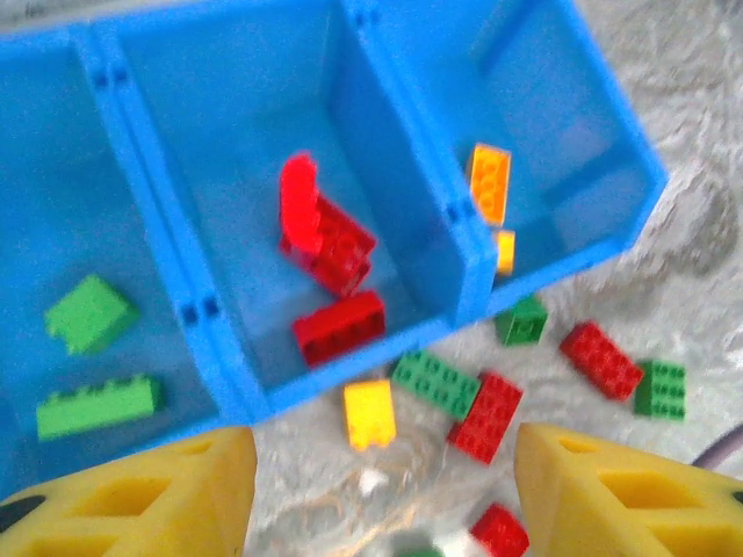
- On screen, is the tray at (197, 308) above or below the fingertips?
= above
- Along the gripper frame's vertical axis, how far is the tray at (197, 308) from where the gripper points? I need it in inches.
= down: 1.5
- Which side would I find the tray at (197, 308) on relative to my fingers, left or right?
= left
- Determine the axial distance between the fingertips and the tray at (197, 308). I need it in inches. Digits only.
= 5.0
